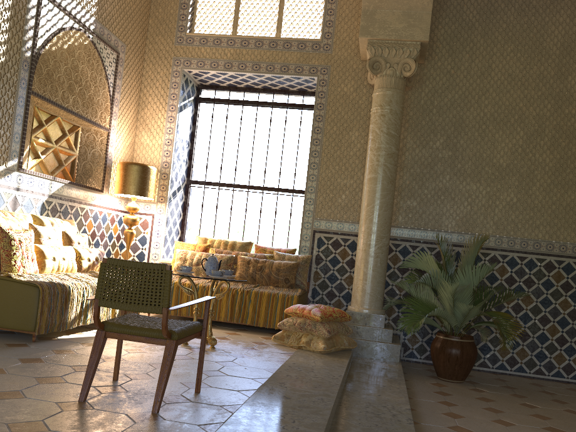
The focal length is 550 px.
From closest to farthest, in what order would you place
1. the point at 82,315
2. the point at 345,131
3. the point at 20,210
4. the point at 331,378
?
1. the point at 331,378
2. the point at 82,315
3. the point at 20,210
4. the point at 345,131

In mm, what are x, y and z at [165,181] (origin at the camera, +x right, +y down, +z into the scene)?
(-2515, -701, 11473)

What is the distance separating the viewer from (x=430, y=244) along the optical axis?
10476 millimetres

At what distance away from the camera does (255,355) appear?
7.39 meters

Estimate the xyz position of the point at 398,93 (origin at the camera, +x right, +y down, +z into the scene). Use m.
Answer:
(1.96, -2.17, 9.95)

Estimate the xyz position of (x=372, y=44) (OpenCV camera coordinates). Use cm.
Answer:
(150, -303, 994)

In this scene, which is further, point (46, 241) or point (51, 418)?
point (46, 241)

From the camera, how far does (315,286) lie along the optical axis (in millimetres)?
10765

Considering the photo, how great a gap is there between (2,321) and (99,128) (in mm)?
4611

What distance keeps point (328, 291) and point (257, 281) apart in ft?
4.85

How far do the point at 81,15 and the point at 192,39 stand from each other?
2681 millimetres

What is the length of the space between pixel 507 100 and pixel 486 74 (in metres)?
0.64

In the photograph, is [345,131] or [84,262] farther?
[345,131]

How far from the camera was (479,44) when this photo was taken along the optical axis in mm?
10670

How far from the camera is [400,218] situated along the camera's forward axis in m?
10.6

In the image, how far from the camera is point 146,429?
4020mm

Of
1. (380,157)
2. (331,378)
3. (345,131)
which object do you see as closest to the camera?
(331,378)

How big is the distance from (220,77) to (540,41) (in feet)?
20.7

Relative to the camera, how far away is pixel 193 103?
12400 millimetres

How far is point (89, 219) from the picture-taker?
33.3 feet

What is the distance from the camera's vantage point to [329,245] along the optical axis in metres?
10.8

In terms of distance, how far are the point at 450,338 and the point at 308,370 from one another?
122 inches

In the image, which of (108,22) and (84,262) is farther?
(108,22)
